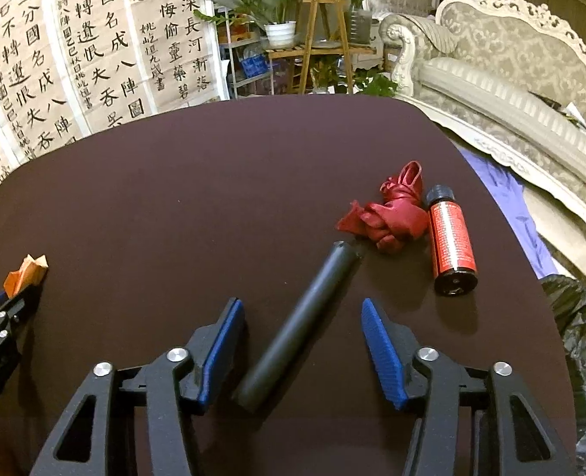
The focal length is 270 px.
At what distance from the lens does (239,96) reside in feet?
4.424

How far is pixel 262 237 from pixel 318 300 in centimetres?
5.4

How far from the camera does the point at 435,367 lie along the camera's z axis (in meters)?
0.067

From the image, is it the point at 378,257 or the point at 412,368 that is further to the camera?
the point at 378,257

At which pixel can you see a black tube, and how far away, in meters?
(299, 326), 0.113 meters

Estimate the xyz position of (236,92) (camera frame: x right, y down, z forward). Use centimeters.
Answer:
(-31.7, -79.5, 128.9)

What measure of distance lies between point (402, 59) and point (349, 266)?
162.0 cm

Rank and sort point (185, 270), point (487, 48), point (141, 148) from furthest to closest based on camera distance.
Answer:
point (487, 48)
point (141, 148)
point (185, 270)

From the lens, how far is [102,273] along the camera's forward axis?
0.472 ft

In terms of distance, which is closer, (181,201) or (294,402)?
(294,402)

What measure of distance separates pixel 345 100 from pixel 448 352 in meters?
0.281

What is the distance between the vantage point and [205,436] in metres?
0.088

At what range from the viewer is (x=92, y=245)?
0.526ft

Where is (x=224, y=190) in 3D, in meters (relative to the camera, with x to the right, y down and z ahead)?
(-0.049, -0.034, 0.185)

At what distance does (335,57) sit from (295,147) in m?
1.274

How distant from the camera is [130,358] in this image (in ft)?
0.360

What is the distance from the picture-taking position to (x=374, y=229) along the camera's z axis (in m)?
0.130

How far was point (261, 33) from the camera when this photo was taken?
1075mm
